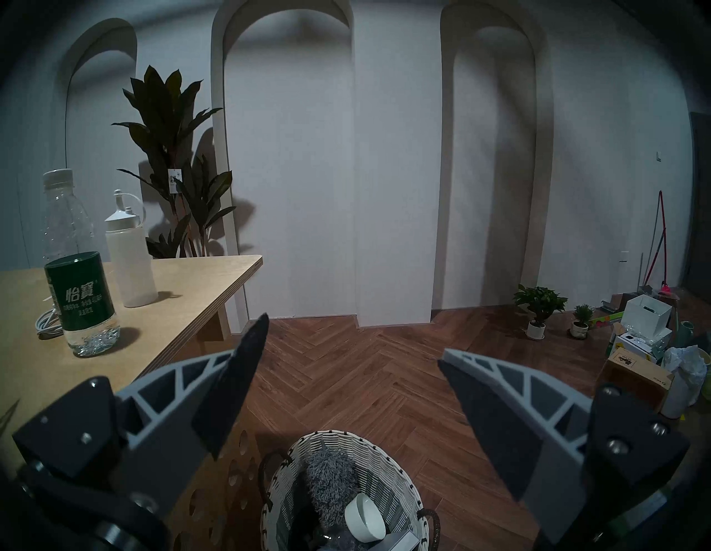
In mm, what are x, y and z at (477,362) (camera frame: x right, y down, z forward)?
(43, 30, 89)

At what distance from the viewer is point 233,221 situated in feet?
5.63

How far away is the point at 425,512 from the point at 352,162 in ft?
5.63

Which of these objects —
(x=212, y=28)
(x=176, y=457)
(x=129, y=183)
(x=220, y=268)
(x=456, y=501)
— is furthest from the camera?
(x=129, y=183)

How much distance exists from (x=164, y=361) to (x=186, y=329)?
0.05 metres

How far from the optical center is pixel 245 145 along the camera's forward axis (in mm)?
1613

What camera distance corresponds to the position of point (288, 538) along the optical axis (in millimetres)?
505

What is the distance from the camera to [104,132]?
4.757 feet

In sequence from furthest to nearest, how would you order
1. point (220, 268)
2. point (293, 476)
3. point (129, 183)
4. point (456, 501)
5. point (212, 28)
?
point (129, 183)
point (212, 28)
point (456, 501)
point (293, 476)
point (220, 268)

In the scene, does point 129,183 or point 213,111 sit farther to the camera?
point 129,183

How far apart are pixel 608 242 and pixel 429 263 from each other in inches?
60.17

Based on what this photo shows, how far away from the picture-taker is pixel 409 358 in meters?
1.47

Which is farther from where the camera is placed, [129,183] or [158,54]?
[129,183]

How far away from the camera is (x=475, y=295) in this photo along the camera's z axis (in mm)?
2044

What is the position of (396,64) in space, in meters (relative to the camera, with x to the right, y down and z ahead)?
(0.248, -1.173, 1.367)

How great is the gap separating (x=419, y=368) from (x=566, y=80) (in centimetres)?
209.8

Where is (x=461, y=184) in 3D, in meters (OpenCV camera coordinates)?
(0.749, -0.622, 1.787)

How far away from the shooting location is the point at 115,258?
0.32 m

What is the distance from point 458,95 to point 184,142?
1.70 metres

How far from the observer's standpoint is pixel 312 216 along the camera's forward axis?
70.11 inches

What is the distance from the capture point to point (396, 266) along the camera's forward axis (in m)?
1.72

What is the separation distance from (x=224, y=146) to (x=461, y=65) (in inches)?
62.94
